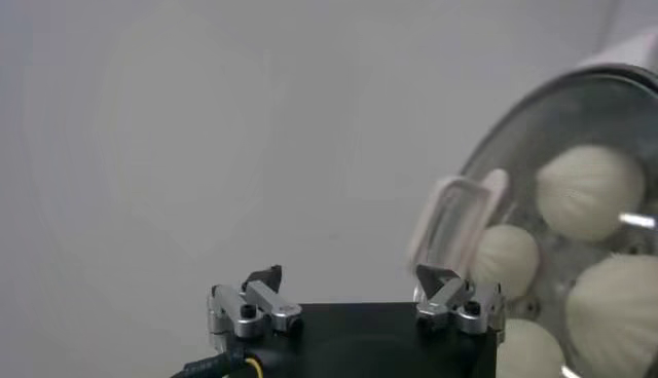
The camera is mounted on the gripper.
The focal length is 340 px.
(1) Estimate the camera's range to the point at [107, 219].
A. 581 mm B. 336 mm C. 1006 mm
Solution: A
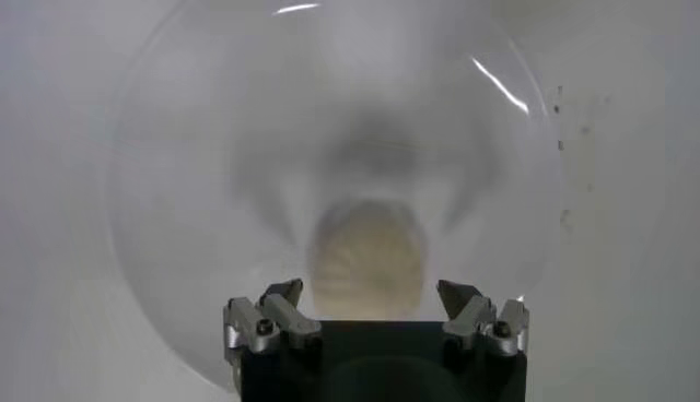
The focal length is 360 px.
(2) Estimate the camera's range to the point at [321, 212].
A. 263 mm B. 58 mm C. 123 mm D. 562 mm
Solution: A
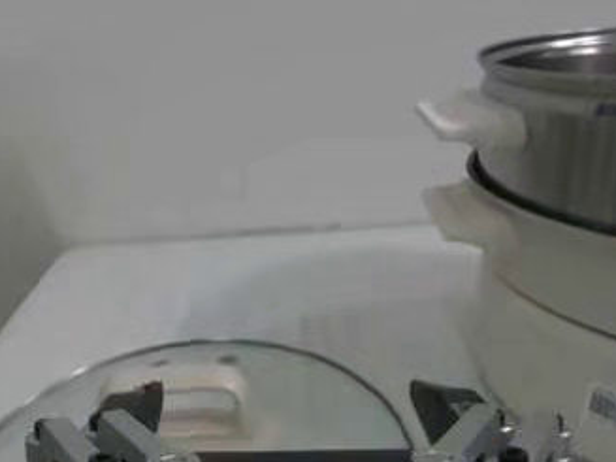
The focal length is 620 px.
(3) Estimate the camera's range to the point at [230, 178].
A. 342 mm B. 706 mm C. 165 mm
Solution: B
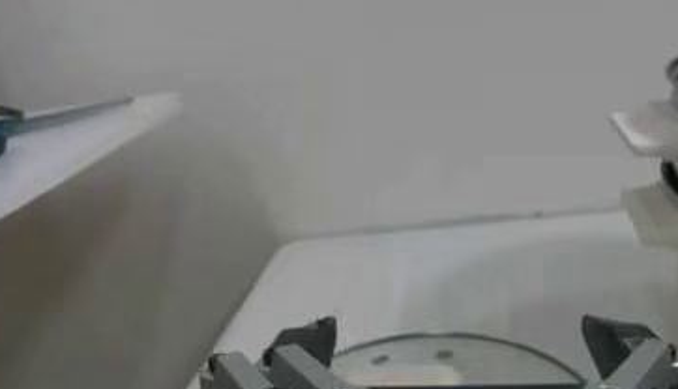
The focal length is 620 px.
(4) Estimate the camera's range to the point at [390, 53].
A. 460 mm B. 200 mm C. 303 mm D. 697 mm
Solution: D
